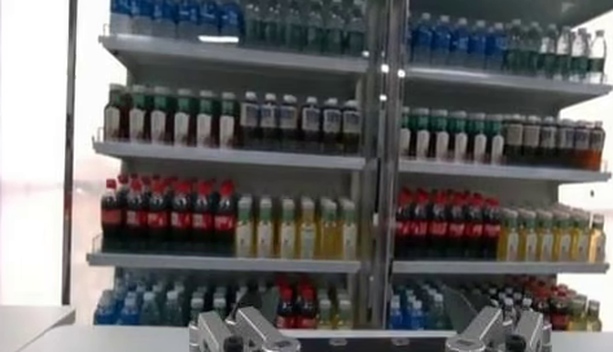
[request] what is distance of the surface at 612,131 to the camera
Answer in metres.
[reply] 2.17 metres
[request] depth from camera for the surface at 596,251
Answer in metres.
[reply] 1.56 metres
[request] How far away does the surface at 539,133 sit from the point where this was shot? Answer in metres.
[reply] 1.59 metres
[request] Which one is more in the foreground, the surface at 385,196 or the surface at 117,348?
[reply] The surface at 117,348
